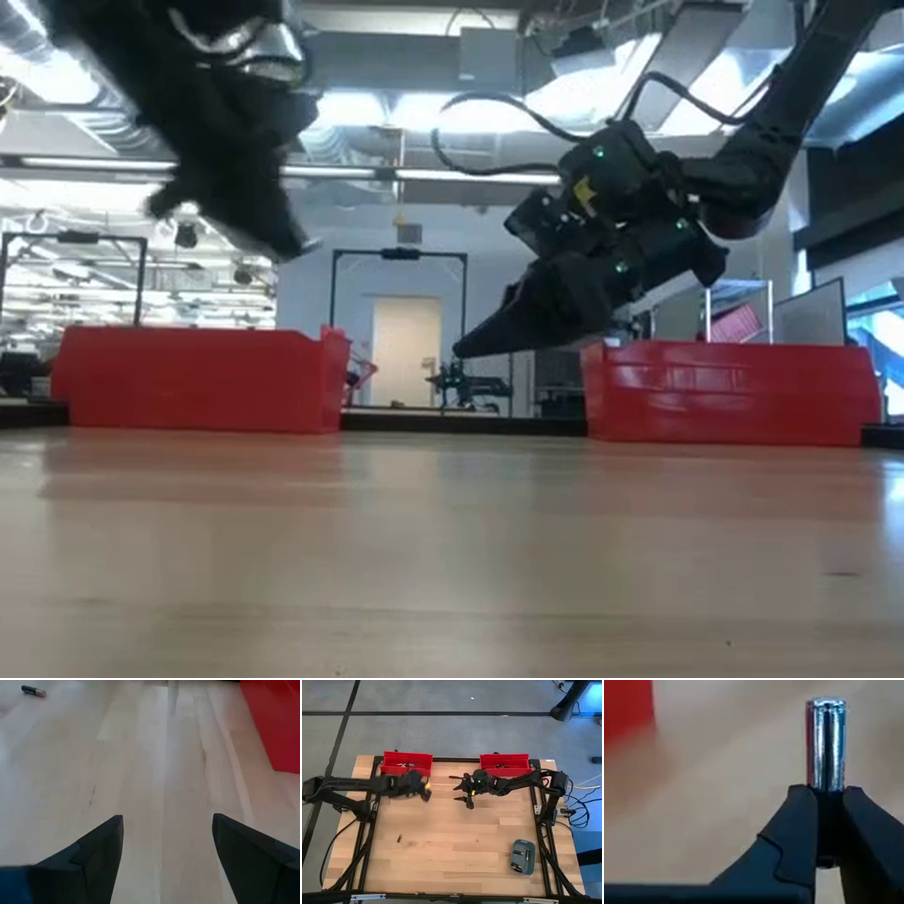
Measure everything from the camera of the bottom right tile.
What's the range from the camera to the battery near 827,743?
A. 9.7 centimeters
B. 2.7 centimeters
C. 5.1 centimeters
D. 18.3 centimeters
A
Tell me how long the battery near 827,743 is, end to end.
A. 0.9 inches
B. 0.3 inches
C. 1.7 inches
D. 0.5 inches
A
